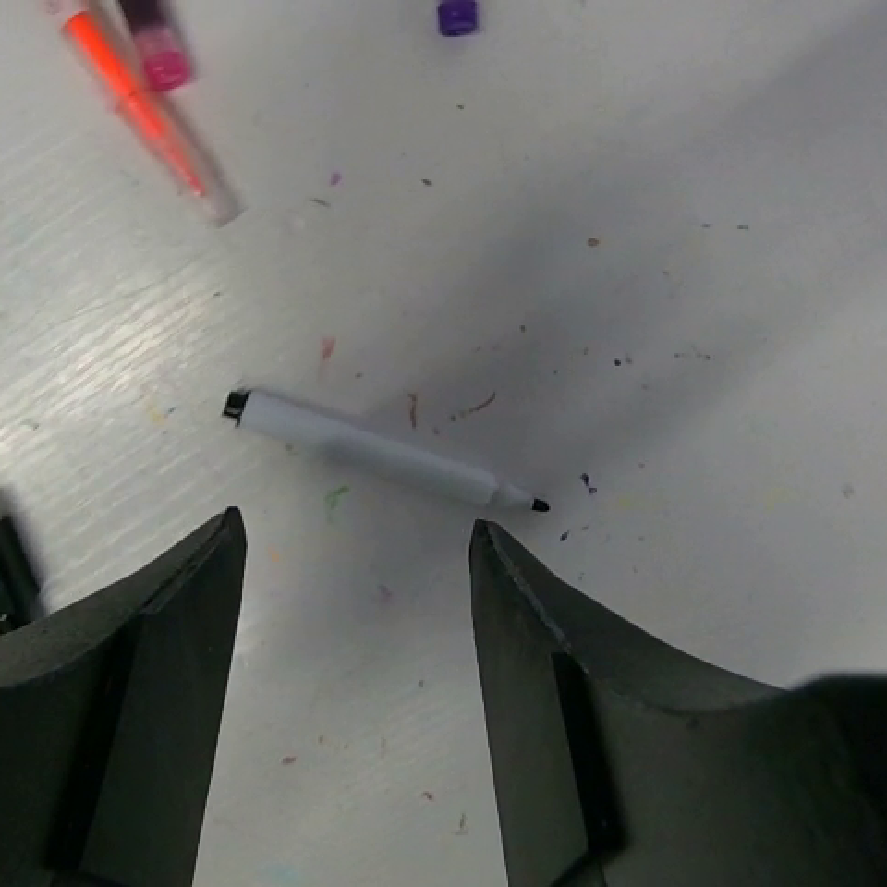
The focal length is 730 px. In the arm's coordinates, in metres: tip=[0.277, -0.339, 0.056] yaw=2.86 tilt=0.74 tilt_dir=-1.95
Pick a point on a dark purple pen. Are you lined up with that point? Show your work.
Dark purple pen: pixel (157, 45)
Where the gripper would land if lowered straight down: (351, 490)
Offset right in the image ~ -0.045 m
Offset up in the image ~ 0.107 m
Image right, in the arm's axes = (cos(yaw), sin(yaw)) = (cos(2.86), sin(2.86)) = (-0.961, 0.278)
Image up, in the arm's axes = (-sin(yaw), cos(yaw)) = (-0.278, -0.961)
Move = offset right * image right + offset up * image up = -0.045 * (-0.961, 0.278) + 0.107 * (-0.278, -0.961) = (0.013, -0.115) m
New position = tip + move = (0.277, -0.339) + (0.013, -0.115) = (0.290, -0.454) m
Length of the move = sqrt(0.013**2 + (-0.115)**2) = 0.116 m
Lined up (within 0.02 m)? 0.116 >= 0.02, so no
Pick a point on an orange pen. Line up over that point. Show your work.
Orange pen: pixel (133, 100)
Where the gripper would land if lowered straight down: (351, 490)
Offset right in the image ~ -0.051 m
Offset up in the image ~ 0.094 m
Image right, in the arm's axes = (cos(yaw), sin(yaw)) = (cos(2.86), sin(2.86)) = (-0.961, 0.278)
Image up, in the arm's axes = (-sin(yaw), cos(yaw)) = (-0.278, -0.961)
Move = offset right * image right + offset up * image up = -0.051 * (-0.961, 0.278) + 0.094 * (-0.278, -0.961) = (0.023, -0.105) m
New position = tip + move = (0.277, -0.339) + (0.023, -0.105) = (0.300, -0.444) m
Length of the move = sqrt(0.023**2 + (-0.105)**2) = 0.107 m
Lined up already (within 0.02 m)? 0.107 >= 0.02, so no
